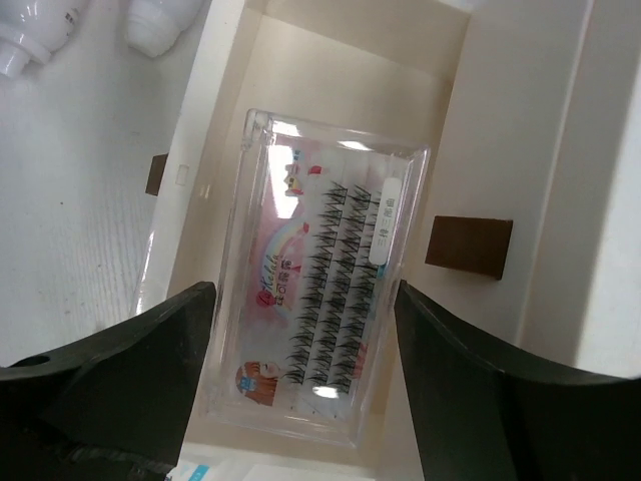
Input: How far in front of the tool tip does the white tube located at (36, 27) sit along the approach axis, ignoring sideways offset? A rough figure will do.
Output: 185 mm.
Input: Give the lateral move that would center the gripper on the white tube located at (36, 27). A rough figure will do.
Output: 179 mm left.
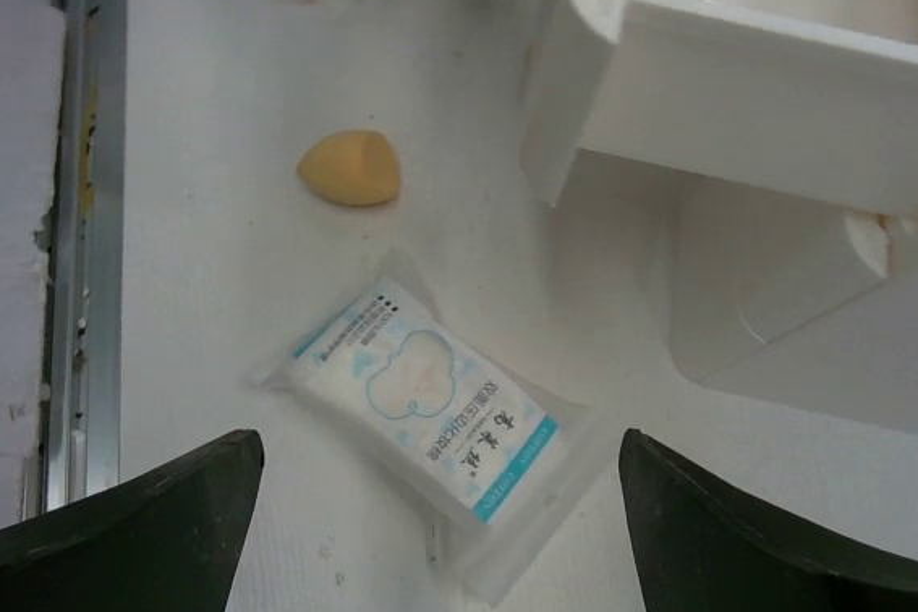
Input: How far in front of the tool tip does the packet located at (481, 441) sit along the approach axis, ignoring sideways offset? A rough figure will do.
Output: 88 mm.
Input: Give the lateral move that would center the gripper on the packet located at (481, 441). A rough figure will do.
Output: 14 mm right.
